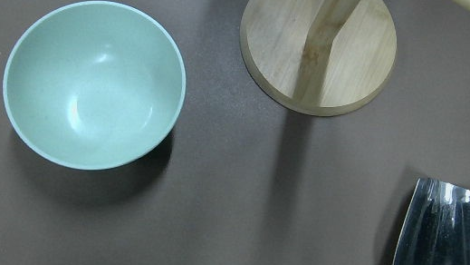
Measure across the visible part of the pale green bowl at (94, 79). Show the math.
True size ~ 13.3 cm
Edge pixels: (3, 85), (185, 85)
Size in pixels = 185 - 3 = 182 px
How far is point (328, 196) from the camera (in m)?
0.367
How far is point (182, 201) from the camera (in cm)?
35.6
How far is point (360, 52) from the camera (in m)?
0.389
